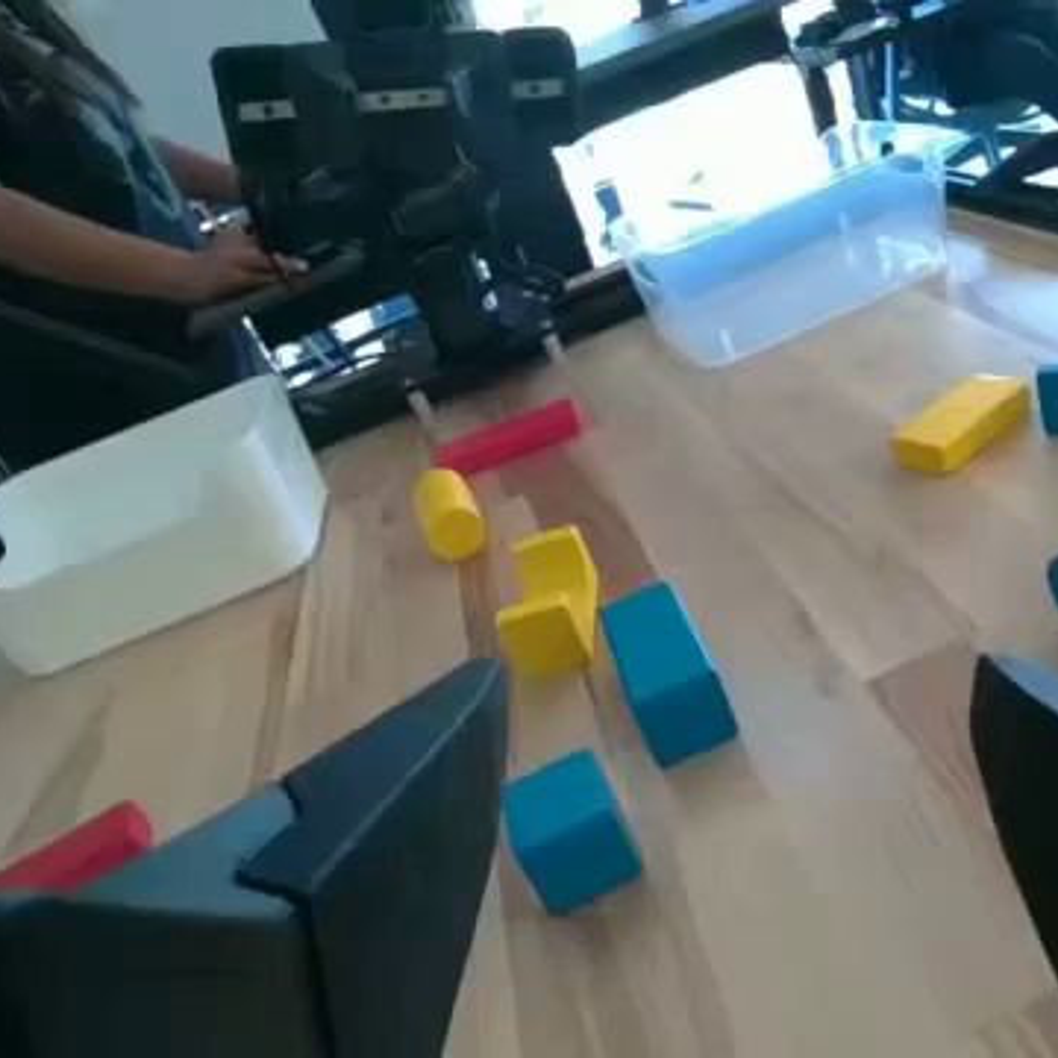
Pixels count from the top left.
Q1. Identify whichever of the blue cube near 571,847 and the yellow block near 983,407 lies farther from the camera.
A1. the yellow block

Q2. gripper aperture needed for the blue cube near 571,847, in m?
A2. 0.033 metres

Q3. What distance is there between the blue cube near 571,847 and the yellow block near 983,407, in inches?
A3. 10.5 inches

